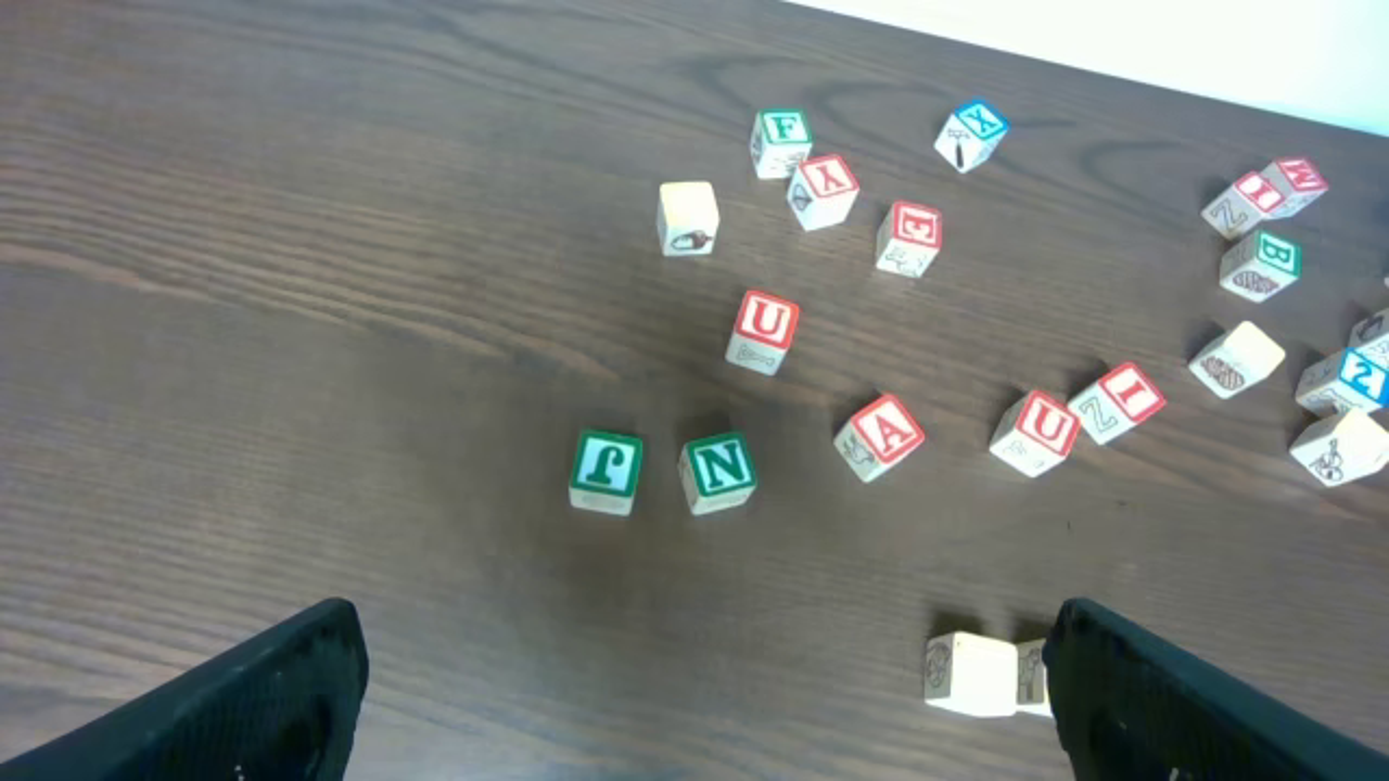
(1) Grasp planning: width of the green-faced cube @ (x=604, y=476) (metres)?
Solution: The green-faced cube @ (x=604, y=476): about 0.030 metres.
